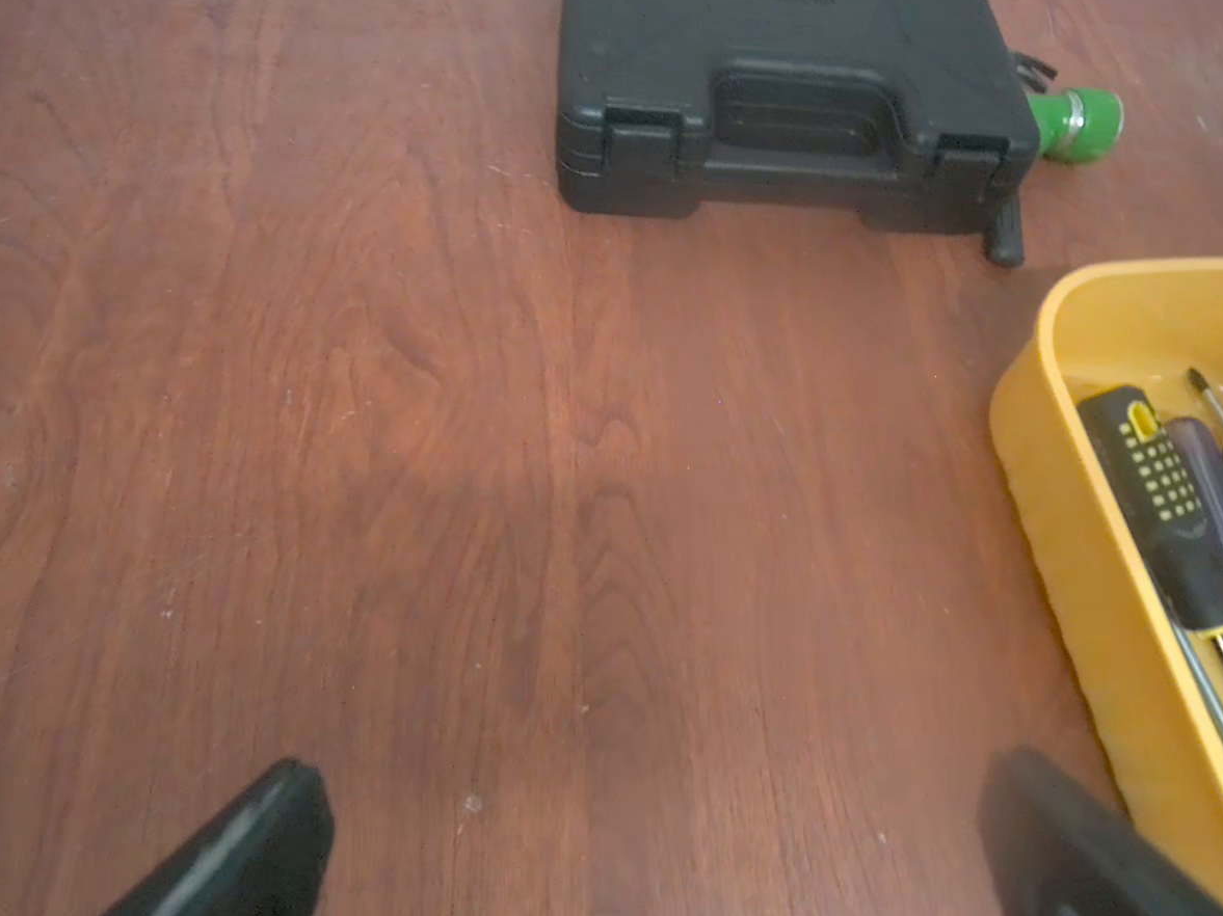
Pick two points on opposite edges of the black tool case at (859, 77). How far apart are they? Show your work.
True span: about 22.4 cm
Opposite edges: (561, 40), (1025, 98)
Span in pixels = sqrt((1025 - 561)^2 + (98 - 40)^2) = 468 px
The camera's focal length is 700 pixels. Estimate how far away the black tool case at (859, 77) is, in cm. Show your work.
Depth = focal length * true span / span in pixels = 700 * 22.4 / 468 = 33.5 cm
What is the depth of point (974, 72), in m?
0.343
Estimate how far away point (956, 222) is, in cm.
36.9
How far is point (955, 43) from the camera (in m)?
0.352
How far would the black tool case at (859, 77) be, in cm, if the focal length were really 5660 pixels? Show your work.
Depth = focal length * true span / span in pixels = 5660 * 22.4 / 468 = 270.9 cm
